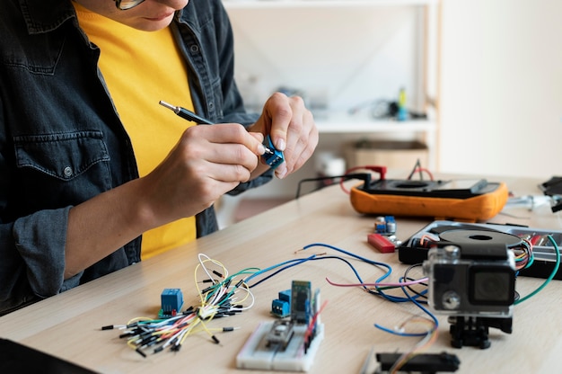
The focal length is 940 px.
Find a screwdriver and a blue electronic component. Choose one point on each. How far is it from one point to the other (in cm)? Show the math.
Screwdriver: pixel (193, 117), depth: about 107.5 cm
Blue electronic component: pixel (272, 155), depth: about 107.4 cm
Offset across the image: about 10.1 cm
Depth offset = 107.5 - 107.4 = 0.1 cm
Total distance = sqrt(offset across the image^2 + depth offset^2) = sqrt(10.1^2 + 0.1^2) = 10.1 cm
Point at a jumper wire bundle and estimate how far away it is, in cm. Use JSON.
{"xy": [191, 316], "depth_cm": 89.4}
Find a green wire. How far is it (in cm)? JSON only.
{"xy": [549, 277], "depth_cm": 94.9}
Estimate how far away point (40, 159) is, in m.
1.09
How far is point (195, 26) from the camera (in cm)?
127.2
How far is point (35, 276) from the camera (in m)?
0.99
